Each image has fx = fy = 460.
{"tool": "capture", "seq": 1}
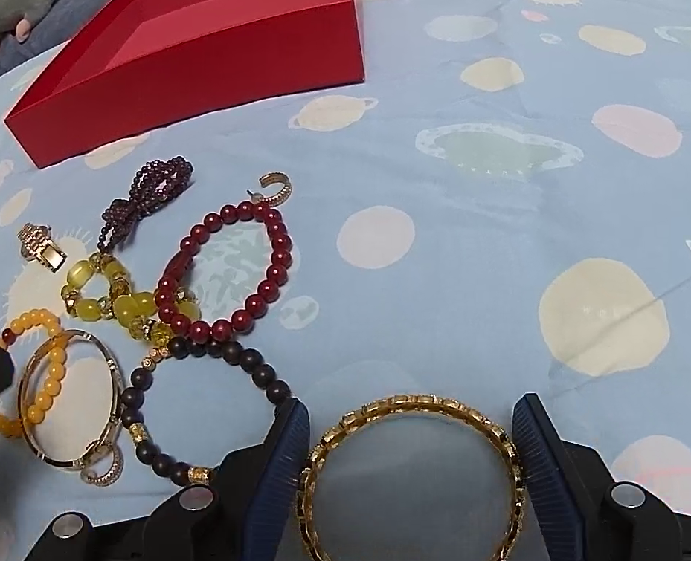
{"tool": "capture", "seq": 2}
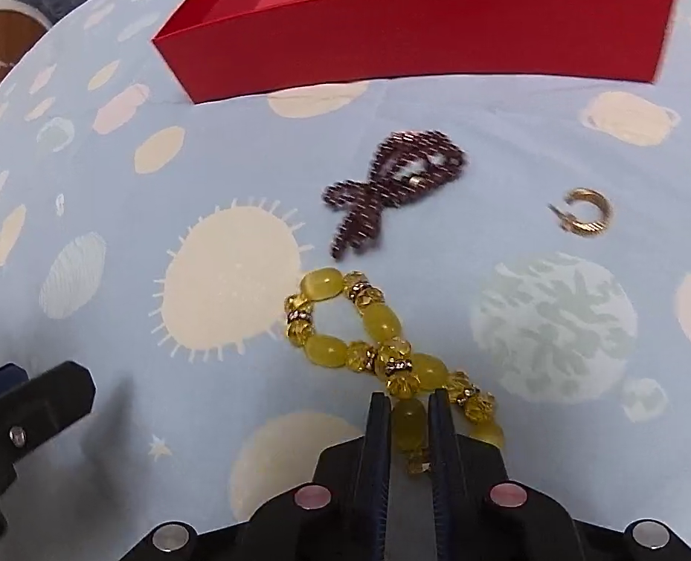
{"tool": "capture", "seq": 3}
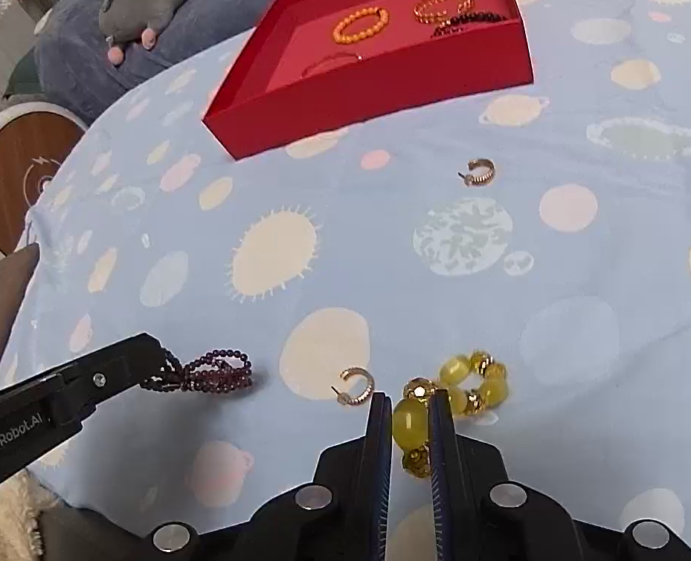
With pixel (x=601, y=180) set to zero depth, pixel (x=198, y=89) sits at 312 mm.
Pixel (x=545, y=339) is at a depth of 179 mm.
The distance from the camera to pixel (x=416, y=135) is 285 mm.
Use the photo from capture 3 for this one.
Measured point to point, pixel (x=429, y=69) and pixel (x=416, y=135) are 45 mm apart.
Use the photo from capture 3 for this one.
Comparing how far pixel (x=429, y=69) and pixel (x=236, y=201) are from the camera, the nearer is pixel (x=429, y=69).
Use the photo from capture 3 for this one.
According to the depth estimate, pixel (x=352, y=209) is 273 mm from the camera.
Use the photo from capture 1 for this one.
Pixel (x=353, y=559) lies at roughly 112 mm from the camera.
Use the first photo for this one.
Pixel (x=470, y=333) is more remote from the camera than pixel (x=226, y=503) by 66 mm.
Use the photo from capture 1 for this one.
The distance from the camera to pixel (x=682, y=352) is 122 mm.
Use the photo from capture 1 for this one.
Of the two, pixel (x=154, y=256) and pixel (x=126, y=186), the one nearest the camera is pixel (x=154, y=256).
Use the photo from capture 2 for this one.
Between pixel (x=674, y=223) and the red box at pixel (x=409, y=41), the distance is 131 mm.
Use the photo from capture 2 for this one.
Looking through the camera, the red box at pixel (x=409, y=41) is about 180 mm away.
